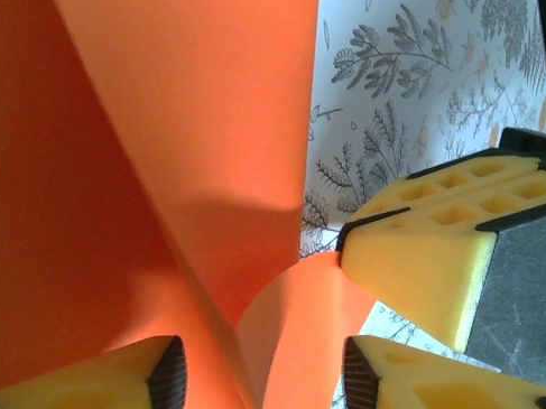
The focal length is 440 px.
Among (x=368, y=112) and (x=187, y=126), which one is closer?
(x=187, y=126)

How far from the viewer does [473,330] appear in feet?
0.377

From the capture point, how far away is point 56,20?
74mm

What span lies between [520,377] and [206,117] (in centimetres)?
11.1

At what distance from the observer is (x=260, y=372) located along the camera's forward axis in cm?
13.9

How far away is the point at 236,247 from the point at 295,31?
6.3 cm

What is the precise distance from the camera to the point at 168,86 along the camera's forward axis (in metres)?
0.095

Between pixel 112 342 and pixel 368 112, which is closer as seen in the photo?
pixel 112 342

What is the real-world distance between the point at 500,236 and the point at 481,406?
0.164 ft

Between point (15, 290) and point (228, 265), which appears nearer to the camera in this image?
point (15, 290)

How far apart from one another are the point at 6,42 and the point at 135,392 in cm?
6.0

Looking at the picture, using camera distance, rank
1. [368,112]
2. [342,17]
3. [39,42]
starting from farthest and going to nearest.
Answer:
[368,112] → [342,17] → [39,42]

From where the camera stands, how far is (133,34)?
8.6cm

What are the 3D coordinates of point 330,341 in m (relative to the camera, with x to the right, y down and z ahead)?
(0.021, 0.050, 0.163)

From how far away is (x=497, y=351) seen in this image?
119mm

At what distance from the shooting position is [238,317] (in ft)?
0.418

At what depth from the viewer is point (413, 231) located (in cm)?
11.8

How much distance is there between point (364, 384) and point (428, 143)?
0.540 feet

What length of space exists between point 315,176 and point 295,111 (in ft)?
0.084

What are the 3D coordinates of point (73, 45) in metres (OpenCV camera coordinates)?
(-0.036, -0.029, 0.077)

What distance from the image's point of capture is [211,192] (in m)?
0.111

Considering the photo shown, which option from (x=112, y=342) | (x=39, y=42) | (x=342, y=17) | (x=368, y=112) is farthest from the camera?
(x=368, y=112)

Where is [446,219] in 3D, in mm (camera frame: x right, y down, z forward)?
(49, 4, 125)
